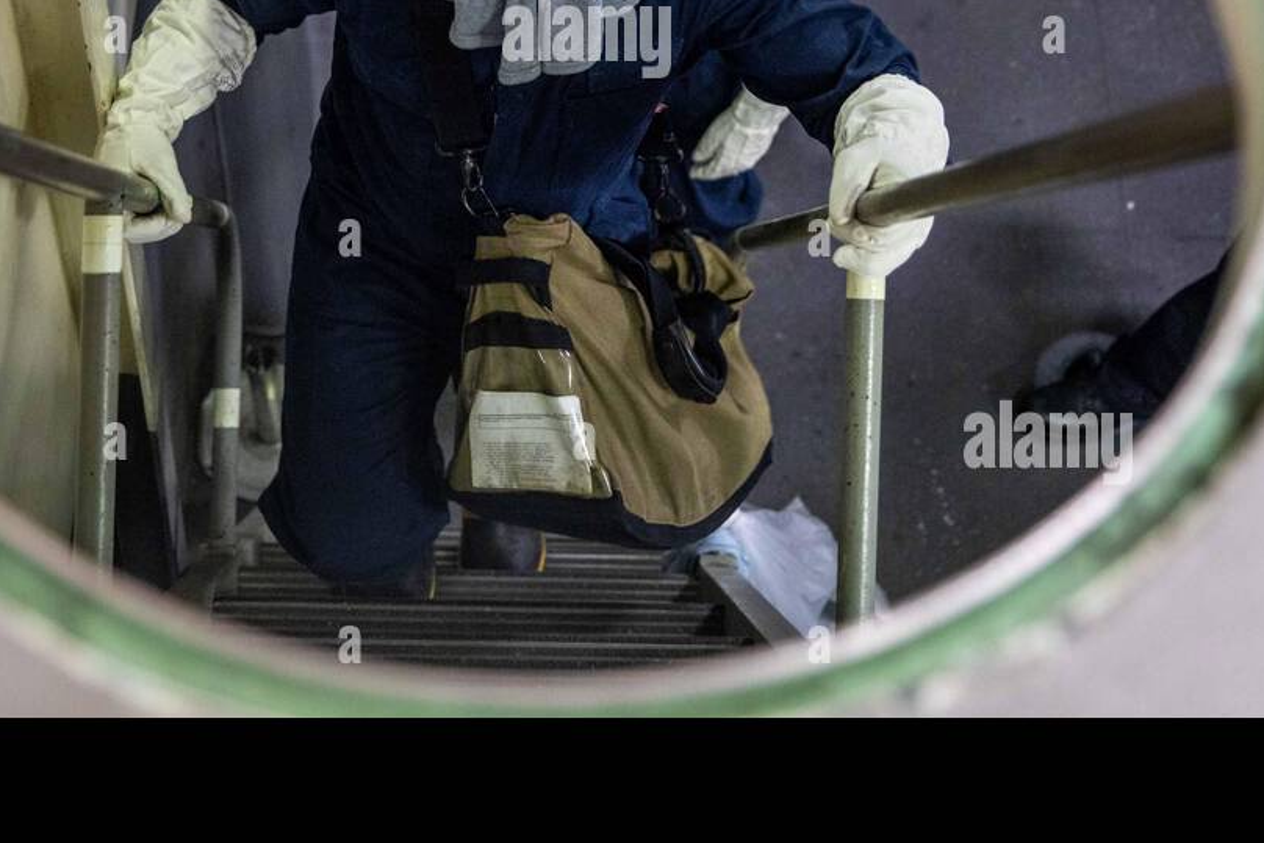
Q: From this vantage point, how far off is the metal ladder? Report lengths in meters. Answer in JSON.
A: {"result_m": 2.86}
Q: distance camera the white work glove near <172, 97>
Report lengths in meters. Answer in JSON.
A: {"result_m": 2.53}
